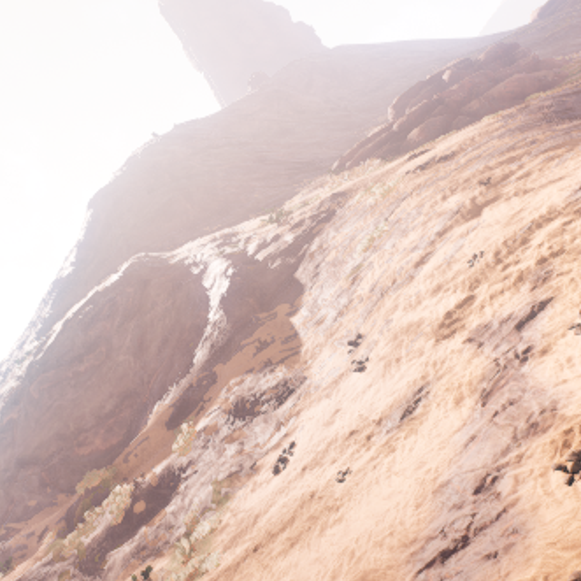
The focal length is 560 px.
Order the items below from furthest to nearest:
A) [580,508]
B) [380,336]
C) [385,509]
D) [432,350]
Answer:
1. [380,336]
2. [432,350]
3. [385,509]
4. [580,508]

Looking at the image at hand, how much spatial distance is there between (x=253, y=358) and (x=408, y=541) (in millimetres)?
10834

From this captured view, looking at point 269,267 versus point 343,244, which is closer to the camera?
point 343,244

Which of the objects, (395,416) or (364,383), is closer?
(395,416)

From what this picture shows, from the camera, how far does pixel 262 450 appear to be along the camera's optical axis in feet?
45.9

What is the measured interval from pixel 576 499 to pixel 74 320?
25671 mm

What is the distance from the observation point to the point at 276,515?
1086cm

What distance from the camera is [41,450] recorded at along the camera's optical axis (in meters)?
23.5

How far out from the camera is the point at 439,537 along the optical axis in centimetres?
662

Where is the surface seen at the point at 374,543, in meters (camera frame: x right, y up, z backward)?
(1.00, -3.19, -7.45)

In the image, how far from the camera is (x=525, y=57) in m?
34.7

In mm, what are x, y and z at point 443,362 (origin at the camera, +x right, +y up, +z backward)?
(2546, -1233, -10326)

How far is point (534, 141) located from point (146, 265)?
1813 centimetres

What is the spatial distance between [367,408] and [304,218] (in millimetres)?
12248

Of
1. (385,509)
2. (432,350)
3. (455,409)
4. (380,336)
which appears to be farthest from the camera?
(380,336)

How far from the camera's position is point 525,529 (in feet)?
19.1

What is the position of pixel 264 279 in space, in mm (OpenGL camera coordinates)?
(-1138, 425, -21370)

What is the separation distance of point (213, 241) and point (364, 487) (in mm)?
19876

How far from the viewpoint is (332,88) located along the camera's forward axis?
6842cm

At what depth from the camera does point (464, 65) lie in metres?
35.7

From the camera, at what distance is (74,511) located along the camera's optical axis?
703 inches

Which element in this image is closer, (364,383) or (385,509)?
(385,509)

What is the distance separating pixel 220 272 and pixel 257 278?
222cm
